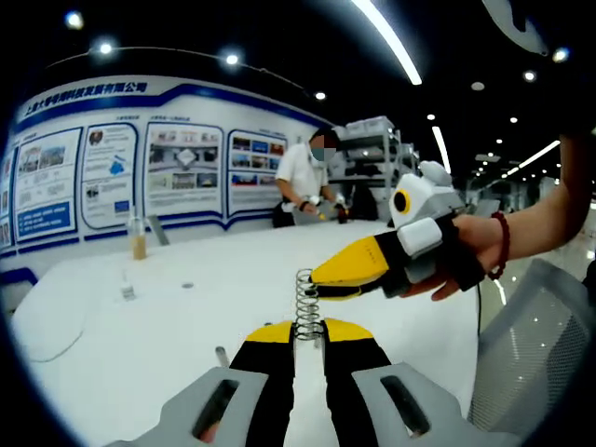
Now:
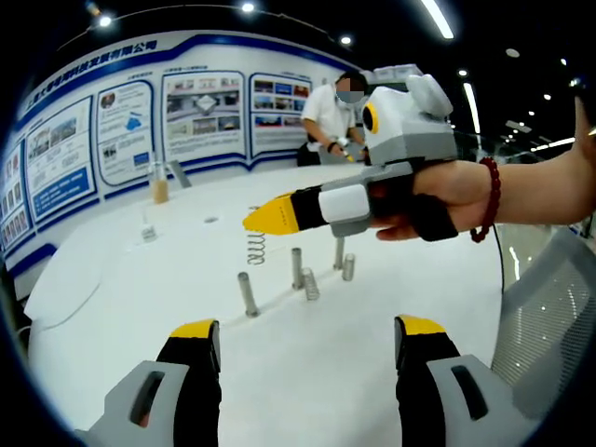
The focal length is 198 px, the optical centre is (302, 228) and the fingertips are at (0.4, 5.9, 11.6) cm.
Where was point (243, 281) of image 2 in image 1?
[221, 355]
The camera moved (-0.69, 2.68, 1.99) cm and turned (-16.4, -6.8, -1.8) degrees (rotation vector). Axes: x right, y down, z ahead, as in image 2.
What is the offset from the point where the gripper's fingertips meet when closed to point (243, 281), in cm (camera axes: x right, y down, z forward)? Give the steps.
In image 1: (221, 355)
Lens distortion: too large to triangulate
Depth by eye: about 18.5 cm
Right of the camera: about -5.9 cm
Down from the camera: about 5.3 cm
From the fingertips = (right, down, depth) - fingertips = (-5.9, 5.3, 18.5) - (0.4, 5.9, 11.6) = (-6.3, -0.6, 6.9) cm
Between the fingers? no
